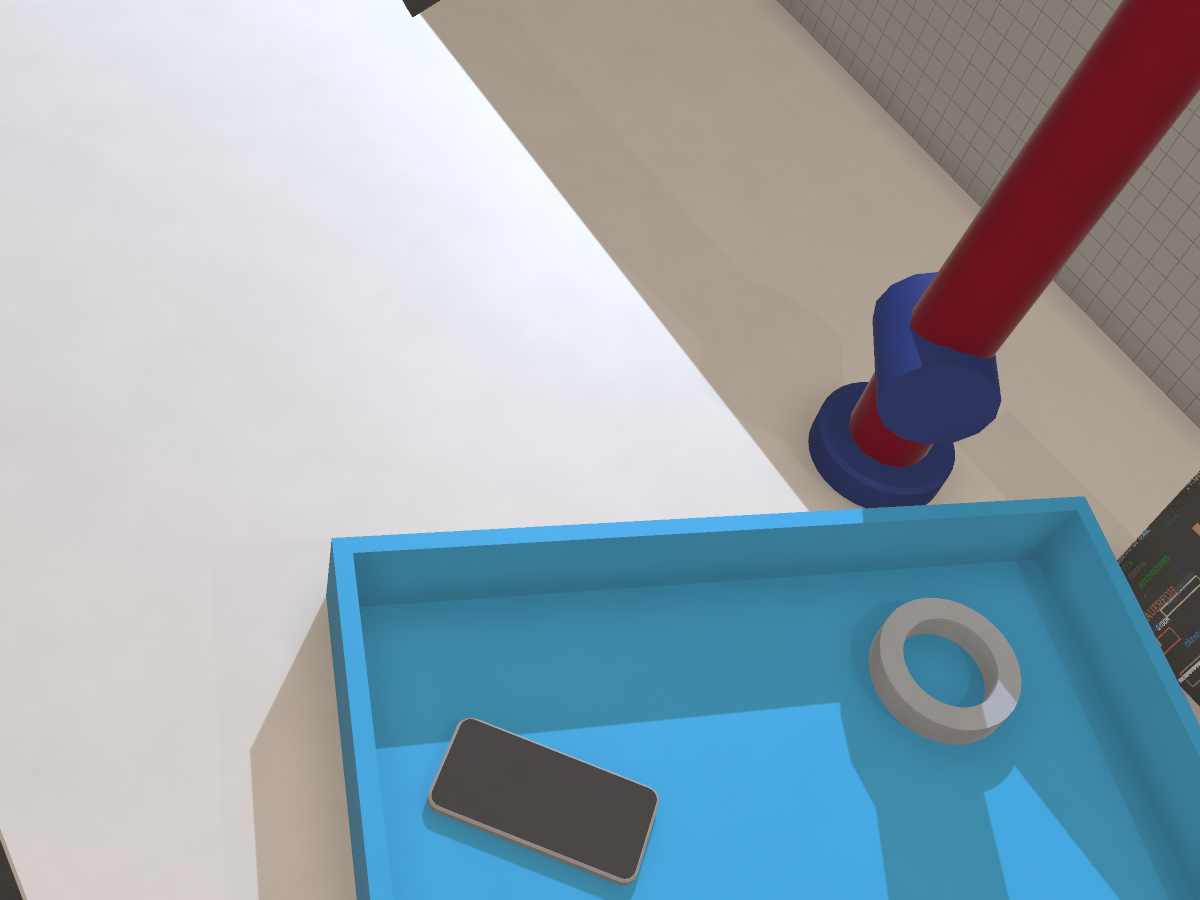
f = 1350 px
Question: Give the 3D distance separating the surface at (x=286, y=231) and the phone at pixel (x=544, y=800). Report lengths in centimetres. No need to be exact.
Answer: It's about 57 cm.

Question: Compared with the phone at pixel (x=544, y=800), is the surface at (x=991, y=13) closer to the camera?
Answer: no

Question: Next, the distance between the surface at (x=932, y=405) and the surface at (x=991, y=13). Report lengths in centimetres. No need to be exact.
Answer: Approximately 51 cm.

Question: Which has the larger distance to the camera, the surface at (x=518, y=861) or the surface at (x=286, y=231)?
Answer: Farther: the surface at (x=286, y=231)

